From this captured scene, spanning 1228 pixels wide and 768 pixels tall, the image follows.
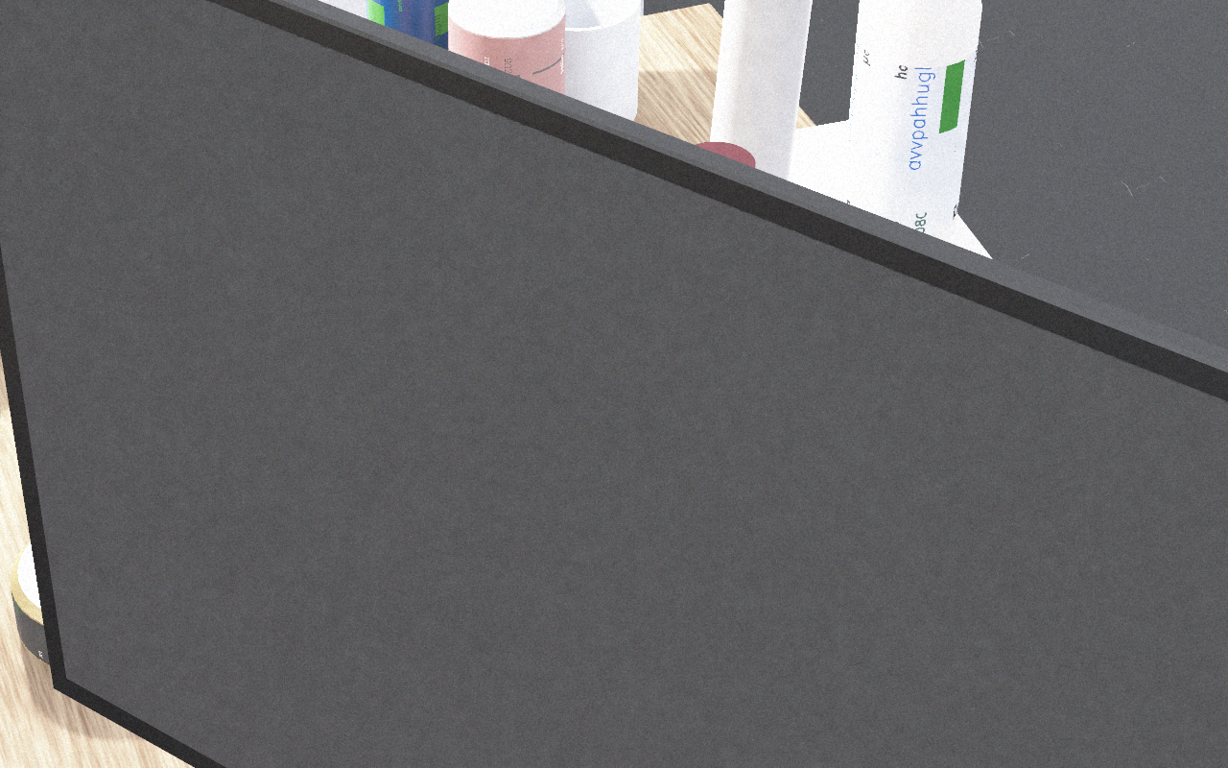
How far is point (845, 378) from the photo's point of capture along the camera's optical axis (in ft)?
2.244

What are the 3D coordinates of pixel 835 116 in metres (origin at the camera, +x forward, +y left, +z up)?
(3.205, -0.271, 0.327)

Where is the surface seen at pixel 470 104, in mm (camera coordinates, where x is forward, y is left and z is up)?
(713, 39, 76)

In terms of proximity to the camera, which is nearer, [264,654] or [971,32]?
[264,654]

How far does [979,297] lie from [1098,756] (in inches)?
5.51

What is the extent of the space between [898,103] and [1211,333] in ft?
5.036

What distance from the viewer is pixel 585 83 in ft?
5.086

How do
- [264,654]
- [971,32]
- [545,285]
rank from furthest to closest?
1. [971,32]
2. [264,654]
3. [545,285]

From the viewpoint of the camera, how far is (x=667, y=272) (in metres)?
0.702

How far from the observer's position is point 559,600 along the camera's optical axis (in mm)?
802

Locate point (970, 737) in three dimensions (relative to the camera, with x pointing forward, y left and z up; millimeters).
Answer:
(727, -99, -98)

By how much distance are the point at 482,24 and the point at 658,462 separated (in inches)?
28.99

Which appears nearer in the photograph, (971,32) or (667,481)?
(667,481)

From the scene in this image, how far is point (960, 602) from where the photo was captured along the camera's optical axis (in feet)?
2.303

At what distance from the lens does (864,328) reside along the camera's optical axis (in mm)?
671

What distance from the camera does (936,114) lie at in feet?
4.686

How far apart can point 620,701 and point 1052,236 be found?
89.52 inches

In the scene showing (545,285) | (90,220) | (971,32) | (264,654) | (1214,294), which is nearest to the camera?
(545,285)

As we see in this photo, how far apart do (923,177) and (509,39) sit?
0.241m

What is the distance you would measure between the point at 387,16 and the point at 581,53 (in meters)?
0.120

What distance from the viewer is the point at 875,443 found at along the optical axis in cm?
69.0

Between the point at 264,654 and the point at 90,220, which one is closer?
the point at 90,220

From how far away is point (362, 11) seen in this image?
5.792 feet
